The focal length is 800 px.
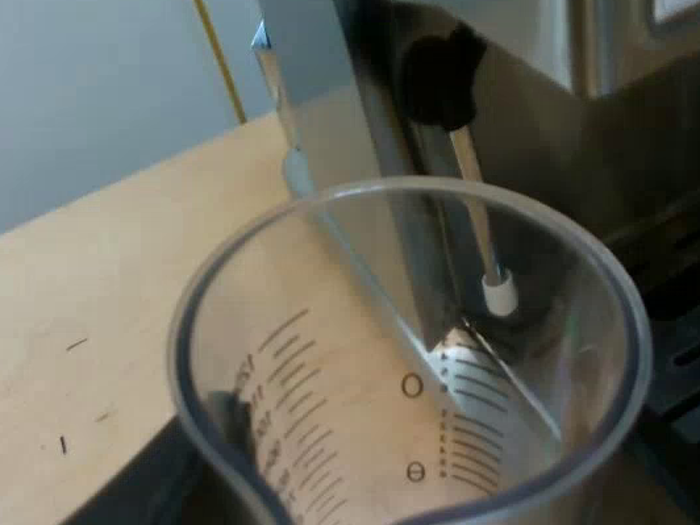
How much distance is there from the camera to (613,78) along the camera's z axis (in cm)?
13.9

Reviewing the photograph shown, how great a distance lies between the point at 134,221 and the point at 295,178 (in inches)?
5.71

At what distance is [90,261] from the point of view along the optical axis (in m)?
0.51

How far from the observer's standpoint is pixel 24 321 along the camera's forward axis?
0.49 metres

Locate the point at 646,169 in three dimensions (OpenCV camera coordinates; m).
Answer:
(0.124, -0.039, 0.330)

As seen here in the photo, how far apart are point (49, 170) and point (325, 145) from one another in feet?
2.56

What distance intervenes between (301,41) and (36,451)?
252 millimetres

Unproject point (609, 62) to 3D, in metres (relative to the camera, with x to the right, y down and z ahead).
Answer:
(0.045, -0.034, 0.137)

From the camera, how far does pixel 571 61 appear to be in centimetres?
14.0

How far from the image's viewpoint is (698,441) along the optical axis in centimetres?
26.9

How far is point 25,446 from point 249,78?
2.409 feet

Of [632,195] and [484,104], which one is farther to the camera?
[632,195]

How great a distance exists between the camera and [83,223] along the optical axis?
1.792ft

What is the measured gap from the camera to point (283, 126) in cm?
52.0

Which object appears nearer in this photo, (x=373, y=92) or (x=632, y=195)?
(x=373, y=92)

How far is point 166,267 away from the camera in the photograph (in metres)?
0.49

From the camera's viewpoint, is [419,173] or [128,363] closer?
[419,173]
